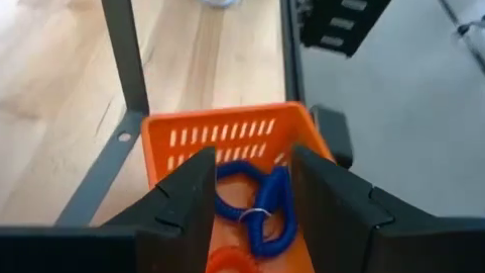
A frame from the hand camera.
Along the gripper's pointing direction, how far is the fingertip plane from the orange slotted plastic bin at pixel 228,133?

105 mm

